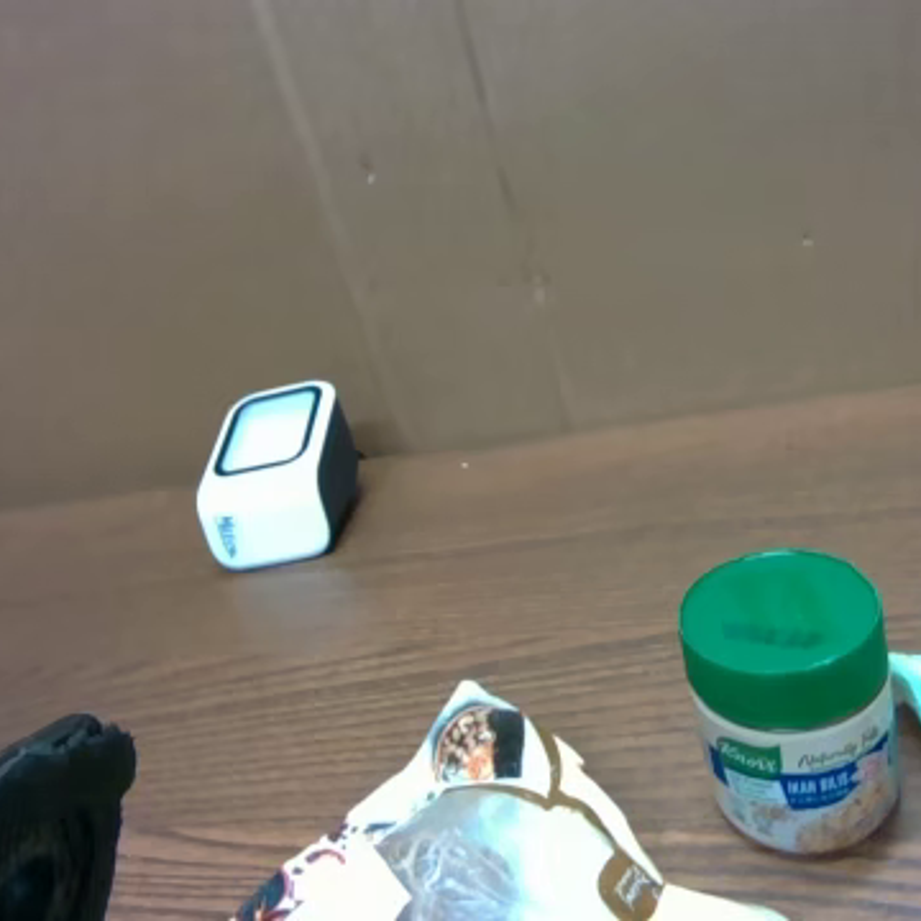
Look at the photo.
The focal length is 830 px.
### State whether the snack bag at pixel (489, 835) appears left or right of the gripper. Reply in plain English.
To center on the snack bag at pixel (489, 835), the arm must translate left.

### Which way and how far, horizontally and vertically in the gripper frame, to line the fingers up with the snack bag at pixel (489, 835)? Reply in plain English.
Aligning the claw with the snack bag at pixel (489, 835) in the gripper's frame takes 0.9in to the left and 6.5in down.

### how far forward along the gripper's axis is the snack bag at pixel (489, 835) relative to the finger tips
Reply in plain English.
The snack bag at pixel (489, 835) lies ahead of the gripper tips, along the gripper axis, by 5.3in.

